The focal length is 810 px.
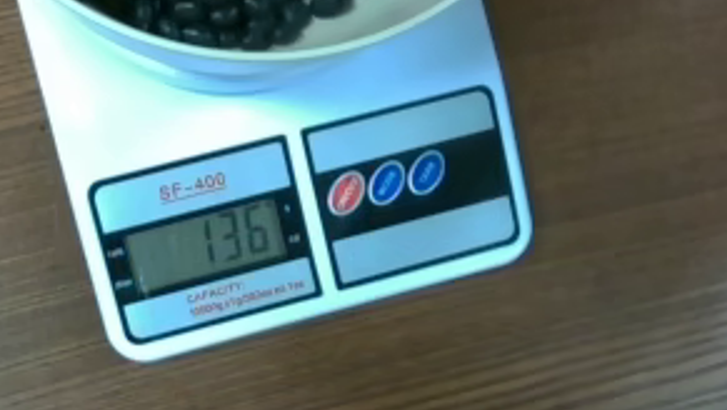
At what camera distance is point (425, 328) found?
30.2 centimetres

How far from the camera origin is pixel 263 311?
0.889 feet

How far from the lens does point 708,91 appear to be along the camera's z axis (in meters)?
0.341

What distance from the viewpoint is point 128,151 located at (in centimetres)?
25.9

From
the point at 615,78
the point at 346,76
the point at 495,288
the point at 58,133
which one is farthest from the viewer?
the point at 615,78

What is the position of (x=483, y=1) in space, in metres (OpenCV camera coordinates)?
(0.042, -0.074, 0.321)

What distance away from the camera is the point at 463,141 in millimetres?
290

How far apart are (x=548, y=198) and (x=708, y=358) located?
0.087 meters

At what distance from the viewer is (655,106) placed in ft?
1.097

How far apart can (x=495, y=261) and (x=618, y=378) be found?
0.071 m

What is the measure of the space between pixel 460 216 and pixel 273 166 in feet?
0.222

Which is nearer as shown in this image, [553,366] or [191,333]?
[191,333]

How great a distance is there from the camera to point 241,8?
0.801 ft

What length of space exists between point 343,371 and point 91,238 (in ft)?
0.334

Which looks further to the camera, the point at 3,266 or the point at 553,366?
the point at 553,366

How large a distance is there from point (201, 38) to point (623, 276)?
0.599 feet

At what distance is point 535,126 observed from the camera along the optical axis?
0.321m

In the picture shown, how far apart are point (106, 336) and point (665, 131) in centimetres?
22.3

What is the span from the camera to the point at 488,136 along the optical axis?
0.293 metres

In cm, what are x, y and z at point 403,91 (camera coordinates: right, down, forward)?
(1.2, -3.8, 28.5)

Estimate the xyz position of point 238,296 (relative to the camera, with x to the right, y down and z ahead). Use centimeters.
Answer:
(-4.2, 3.0, 26.8)

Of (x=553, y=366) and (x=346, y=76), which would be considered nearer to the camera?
(x=346, y=76)

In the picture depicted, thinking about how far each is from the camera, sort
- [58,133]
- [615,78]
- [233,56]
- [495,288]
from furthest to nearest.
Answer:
[615,78], [495,288], [58,133], [233,56]
